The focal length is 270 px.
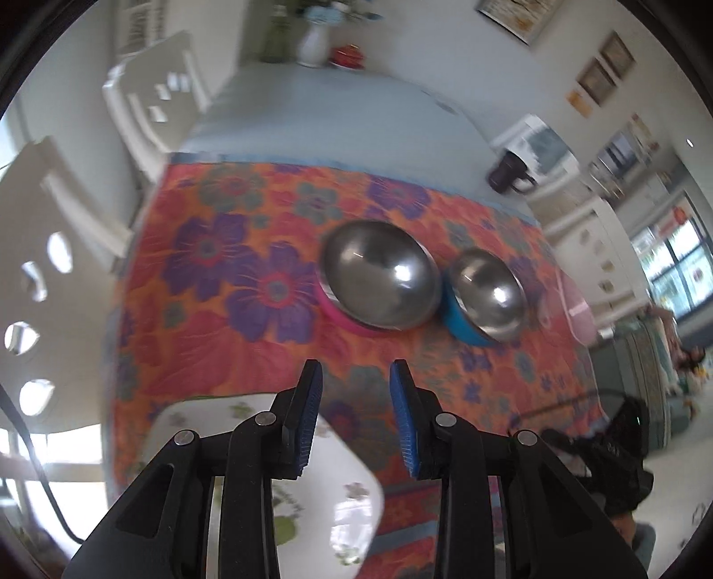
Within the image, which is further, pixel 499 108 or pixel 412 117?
pixel 499 108

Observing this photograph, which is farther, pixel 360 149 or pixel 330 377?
pixel 360 149

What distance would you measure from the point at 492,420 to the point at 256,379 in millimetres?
270

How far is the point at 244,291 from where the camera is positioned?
0.845 feet

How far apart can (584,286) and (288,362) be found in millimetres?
841

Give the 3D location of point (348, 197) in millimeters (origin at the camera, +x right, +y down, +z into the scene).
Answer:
(-7, -135, 358)

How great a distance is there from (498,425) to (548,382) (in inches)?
5.25

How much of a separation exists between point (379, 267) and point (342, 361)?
102 mm

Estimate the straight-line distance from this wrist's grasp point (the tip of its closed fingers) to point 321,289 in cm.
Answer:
10.8

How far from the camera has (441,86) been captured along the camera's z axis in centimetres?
78.3

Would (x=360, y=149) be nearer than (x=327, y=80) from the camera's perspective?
Yes

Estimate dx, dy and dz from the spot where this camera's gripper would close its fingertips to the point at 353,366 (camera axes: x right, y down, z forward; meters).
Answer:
(0.000, 0.033, 0.129)

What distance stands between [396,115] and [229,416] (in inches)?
27.28

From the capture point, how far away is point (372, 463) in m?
0.222

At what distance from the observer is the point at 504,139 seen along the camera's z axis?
0.858 metres

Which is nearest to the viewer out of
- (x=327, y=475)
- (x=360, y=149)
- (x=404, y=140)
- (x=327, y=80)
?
(x=327, y=475)

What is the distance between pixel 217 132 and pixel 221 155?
0.296 ft

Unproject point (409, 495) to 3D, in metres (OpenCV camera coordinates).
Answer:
(0.055, 0.196, 0.214)

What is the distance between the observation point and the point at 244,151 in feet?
1.166

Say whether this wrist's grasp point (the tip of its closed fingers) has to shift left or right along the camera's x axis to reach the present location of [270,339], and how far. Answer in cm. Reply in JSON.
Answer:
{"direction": "left", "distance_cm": 7.7}

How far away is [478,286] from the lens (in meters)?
0.308

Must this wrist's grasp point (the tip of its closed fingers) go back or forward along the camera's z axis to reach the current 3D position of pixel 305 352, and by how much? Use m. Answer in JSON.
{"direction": "forward", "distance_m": 0.120}

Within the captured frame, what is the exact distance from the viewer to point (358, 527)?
0.163 m

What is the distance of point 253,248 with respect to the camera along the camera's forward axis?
28.1 cm

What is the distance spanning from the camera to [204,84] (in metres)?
0.473

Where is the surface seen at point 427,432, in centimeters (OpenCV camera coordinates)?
(2.2, 4.0, 7.2)

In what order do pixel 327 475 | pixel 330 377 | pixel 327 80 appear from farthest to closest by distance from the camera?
pixel 327 80, pixel 330 377, pixel 327 475
